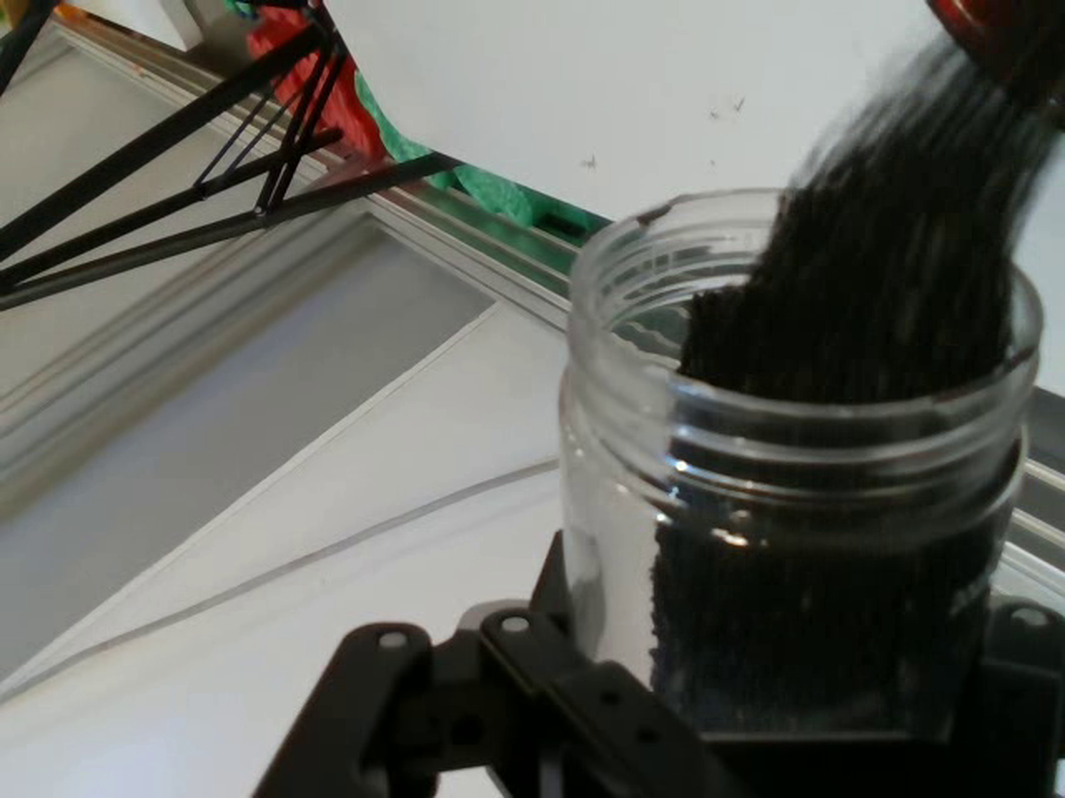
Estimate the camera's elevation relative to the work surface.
23.0 cm.

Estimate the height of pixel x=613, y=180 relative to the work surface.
0.0 cm.

